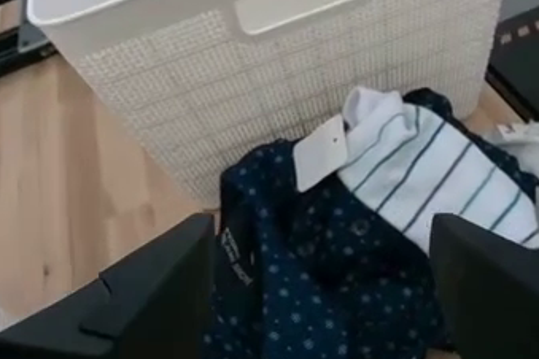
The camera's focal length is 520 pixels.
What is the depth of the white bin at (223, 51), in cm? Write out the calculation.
Physical size ≈ 29.5 cm
Edge pixels: (45, 32), (492, 32)
Size in pixels = 492 − 45 = 447 px
Distance = focal length × physical size ÷ size in pixels = 520 × 29.5 ÷ 447 = 34.3 cm
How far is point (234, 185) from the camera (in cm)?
35.4
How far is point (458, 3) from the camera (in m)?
0.34
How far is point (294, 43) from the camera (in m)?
0.33
